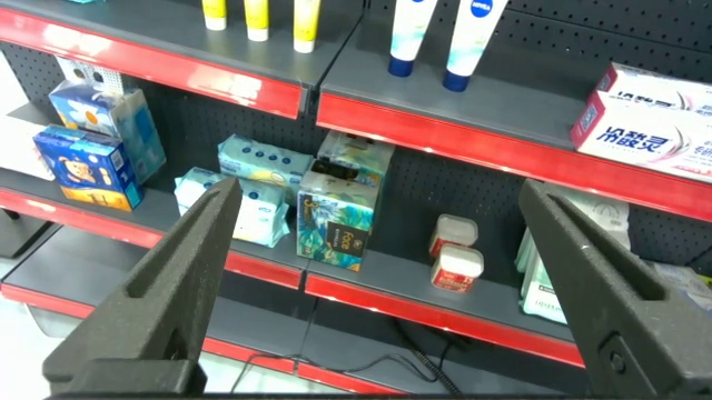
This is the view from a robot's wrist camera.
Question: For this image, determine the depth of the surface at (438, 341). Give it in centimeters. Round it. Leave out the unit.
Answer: 104

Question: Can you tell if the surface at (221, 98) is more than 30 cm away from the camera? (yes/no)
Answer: Yes.

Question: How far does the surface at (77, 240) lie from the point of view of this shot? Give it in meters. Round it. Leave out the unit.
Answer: 1.10

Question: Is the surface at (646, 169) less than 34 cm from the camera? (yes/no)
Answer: No.

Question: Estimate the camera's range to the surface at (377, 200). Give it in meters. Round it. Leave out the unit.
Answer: 0.66

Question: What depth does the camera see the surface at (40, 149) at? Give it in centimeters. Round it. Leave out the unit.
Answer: 67

